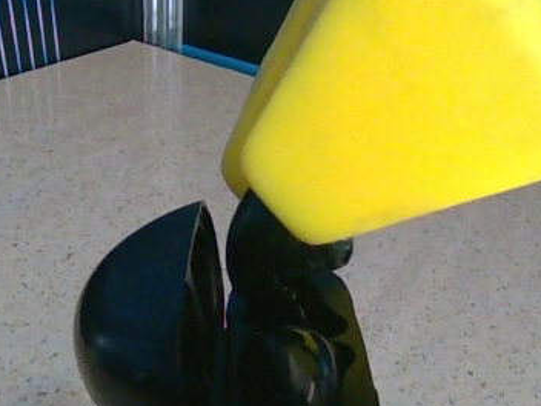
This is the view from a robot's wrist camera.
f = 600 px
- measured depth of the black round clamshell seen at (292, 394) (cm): 6.7
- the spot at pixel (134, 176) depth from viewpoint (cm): 51.0
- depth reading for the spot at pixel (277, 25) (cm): 78.0
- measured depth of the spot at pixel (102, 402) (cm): 6.8
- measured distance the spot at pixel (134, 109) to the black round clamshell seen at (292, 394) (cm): 58.8
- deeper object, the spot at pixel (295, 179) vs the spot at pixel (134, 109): spot at pixel (134, 109)
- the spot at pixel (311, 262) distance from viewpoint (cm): 7.9
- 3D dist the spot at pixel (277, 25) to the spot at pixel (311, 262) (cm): 73.9
